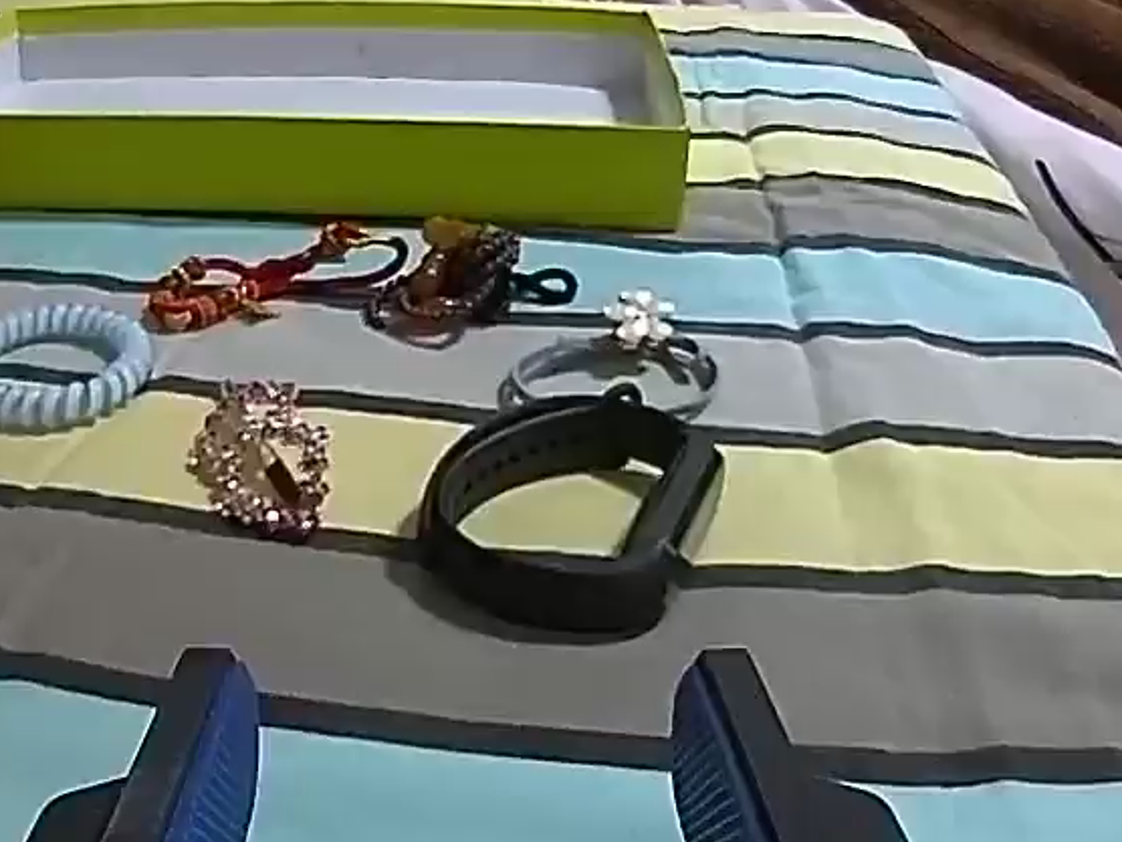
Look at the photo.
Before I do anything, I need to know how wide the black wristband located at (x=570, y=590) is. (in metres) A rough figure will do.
0.05m

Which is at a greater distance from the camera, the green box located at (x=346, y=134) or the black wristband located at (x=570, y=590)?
the green box

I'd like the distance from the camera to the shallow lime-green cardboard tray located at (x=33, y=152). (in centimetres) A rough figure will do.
38cm

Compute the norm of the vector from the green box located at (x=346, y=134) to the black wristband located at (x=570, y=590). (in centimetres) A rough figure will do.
19cm

